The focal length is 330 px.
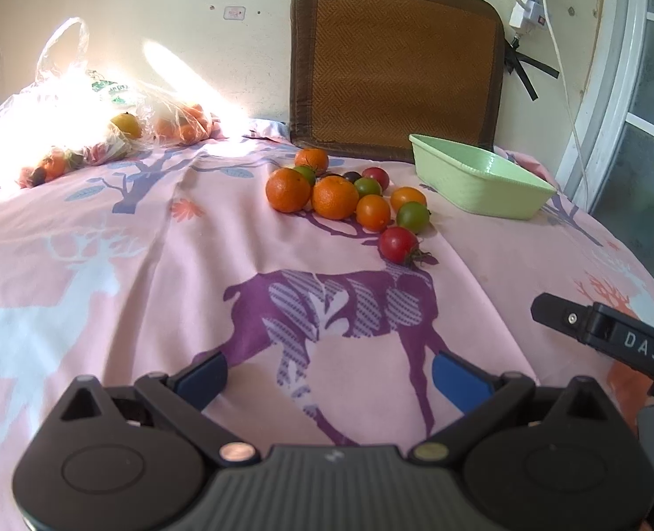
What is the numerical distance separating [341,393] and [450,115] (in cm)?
54.2

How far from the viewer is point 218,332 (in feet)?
0.54

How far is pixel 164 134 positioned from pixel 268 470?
0.46 m

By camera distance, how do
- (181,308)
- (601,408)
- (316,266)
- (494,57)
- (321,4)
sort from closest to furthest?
(601,408) → (181,308) → (316,266) → (321,4) → (494,57)

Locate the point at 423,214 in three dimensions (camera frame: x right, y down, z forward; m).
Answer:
(0.082, -0.044, 0.272)

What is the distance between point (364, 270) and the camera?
22.4 centimetres

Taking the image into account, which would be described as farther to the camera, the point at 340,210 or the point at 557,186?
the point at 557,186

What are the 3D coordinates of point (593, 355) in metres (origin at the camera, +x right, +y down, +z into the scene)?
(0.212, 0.069, 0.189)

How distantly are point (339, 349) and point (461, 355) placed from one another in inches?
2.90

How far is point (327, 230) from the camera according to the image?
263 millimetres

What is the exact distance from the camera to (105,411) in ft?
0.21

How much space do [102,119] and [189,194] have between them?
255mm

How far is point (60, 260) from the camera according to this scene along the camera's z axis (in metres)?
0.18

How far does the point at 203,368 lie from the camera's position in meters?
0.12

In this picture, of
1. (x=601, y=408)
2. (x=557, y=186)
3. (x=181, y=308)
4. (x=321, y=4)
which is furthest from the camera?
(x=557, y=186)

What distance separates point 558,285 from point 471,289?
117mm

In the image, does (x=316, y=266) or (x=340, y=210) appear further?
(x=340, y=210)

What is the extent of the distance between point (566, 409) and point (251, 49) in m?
0.57

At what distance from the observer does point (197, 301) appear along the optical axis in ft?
0.58

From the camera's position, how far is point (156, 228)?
0.747 feet

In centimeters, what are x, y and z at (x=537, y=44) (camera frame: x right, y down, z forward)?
(42.1, -45.5, 44.7)

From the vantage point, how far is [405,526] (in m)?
0.04

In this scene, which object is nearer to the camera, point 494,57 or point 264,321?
point 264,321
